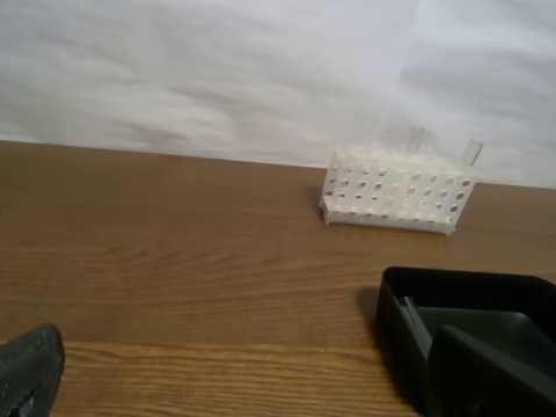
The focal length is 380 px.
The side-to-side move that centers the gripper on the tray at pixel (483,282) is 22.7 centimeters to the right.
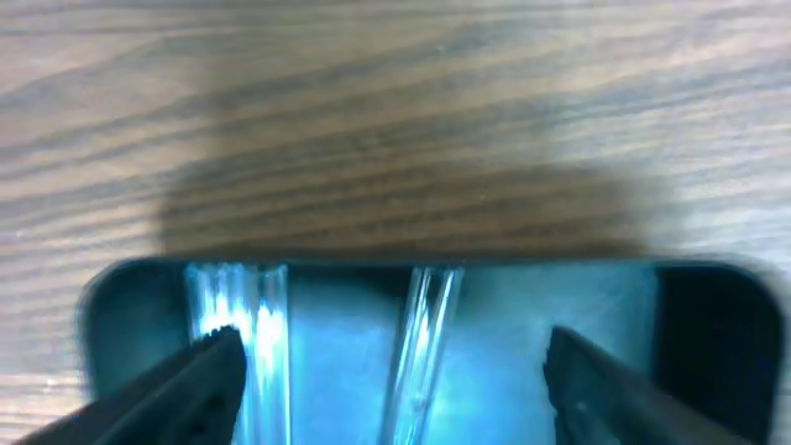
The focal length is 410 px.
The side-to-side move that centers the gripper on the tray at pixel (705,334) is 9.6 centimeters to the right.
